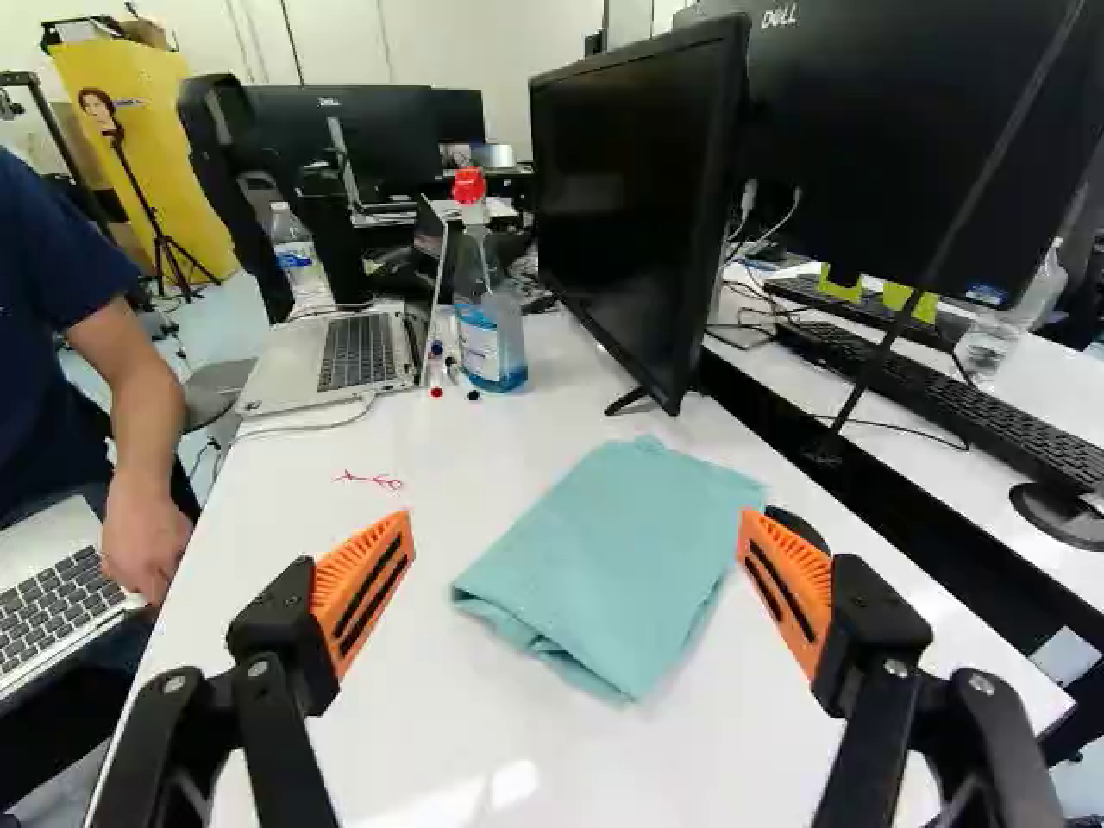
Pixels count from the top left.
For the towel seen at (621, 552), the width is 17.5 centimeters.
